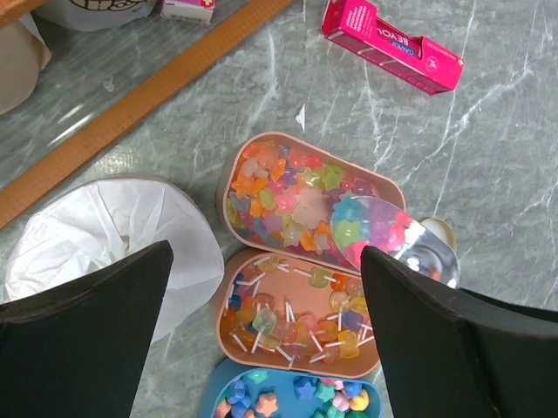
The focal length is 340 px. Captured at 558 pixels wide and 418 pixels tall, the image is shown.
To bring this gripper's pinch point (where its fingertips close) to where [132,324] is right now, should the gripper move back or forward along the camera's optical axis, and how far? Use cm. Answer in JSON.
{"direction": "back", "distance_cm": 3.9}

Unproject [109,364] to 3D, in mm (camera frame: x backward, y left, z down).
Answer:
(-97, 48, 44)

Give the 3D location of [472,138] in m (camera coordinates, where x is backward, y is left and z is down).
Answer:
(-0.441, -0.254, -0.096)

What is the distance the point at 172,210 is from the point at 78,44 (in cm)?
17.7

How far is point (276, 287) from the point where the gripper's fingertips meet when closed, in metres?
0.204

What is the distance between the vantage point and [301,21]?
1.107 feet

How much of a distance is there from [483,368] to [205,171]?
0.922 ft

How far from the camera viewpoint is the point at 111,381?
3.86 inches

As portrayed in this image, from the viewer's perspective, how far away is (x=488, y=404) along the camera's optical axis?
64mm

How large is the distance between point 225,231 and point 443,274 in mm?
192

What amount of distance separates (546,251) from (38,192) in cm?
65.6

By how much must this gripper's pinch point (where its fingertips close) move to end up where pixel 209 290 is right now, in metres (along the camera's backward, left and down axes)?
(-0.062, 0.036, 0.031)

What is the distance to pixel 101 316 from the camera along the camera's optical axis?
0.302 ft

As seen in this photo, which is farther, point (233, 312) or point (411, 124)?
point (411, 124)

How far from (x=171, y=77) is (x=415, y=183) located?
0.296 metres

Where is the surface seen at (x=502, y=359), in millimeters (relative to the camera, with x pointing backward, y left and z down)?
(-56, -37, 25)

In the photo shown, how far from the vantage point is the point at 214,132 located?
0.314 metres

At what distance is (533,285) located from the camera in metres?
0.517

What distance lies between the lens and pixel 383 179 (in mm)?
341

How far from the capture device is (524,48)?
1.526 ft

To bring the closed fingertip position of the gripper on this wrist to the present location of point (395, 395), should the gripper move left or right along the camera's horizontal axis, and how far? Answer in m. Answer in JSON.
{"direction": "right", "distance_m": 0.042}

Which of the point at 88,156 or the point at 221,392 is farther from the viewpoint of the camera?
the point at 221,392

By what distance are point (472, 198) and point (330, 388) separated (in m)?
0.303

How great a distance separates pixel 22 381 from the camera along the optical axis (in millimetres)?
65

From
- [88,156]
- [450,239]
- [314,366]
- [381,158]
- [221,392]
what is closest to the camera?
[88,156]

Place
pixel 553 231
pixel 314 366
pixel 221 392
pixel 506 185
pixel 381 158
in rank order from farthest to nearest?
pixel 553 231
pixel 506 185
pixel 381 158
pixel 314 366
pixel 221 392

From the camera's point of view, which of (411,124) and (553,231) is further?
(553,231)
